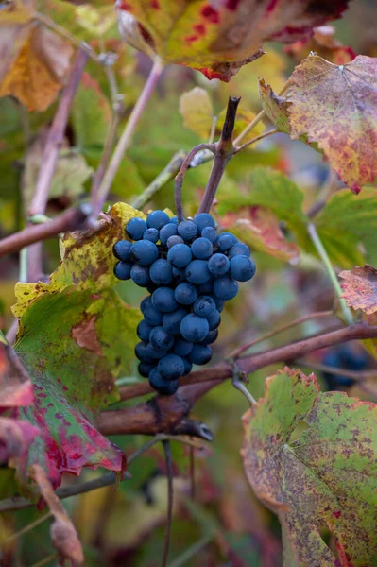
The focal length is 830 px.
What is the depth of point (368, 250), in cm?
74.0
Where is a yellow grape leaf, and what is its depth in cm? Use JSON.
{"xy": [197, 111], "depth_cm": 65.3}
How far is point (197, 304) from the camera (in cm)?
50.9
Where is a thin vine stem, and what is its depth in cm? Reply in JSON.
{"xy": [127, 134], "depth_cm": 59.3}
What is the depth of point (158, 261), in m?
0.510
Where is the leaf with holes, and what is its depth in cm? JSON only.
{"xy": [76, 350], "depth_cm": 55.1}
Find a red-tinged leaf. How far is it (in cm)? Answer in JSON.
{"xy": [261, 231], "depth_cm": 67.9}
